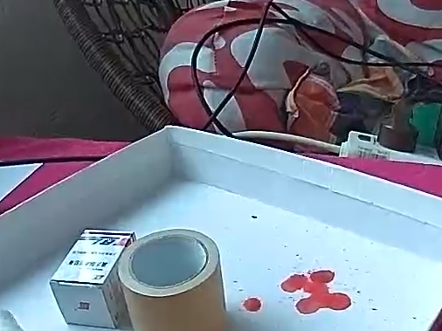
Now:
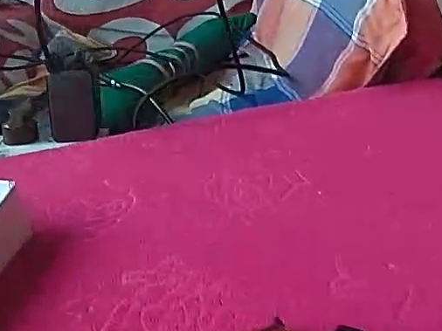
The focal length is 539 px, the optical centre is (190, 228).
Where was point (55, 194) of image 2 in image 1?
out of view
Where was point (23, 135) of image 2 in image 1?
[399, 141]
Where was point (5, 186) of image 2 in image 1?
out of view
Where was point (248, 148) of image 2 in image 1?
out of view
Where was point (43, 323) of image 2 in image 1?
out of view
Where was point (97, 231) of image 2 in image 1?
out of view
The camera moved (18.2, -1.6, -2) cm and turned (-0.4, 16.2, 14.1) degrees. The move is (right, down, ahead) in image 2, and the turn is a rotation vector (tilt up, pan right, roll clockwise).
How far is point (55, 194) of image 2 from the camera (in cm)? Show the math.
Match in image 1: out of view, so can't triangulate
Estimated depth: about 37.7 cm
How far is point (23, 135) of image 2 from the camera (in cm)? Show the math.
Match in image 1: (399, 141)
Lens distortion: too large to triangulate
Estimated depth: about 46.2 cm
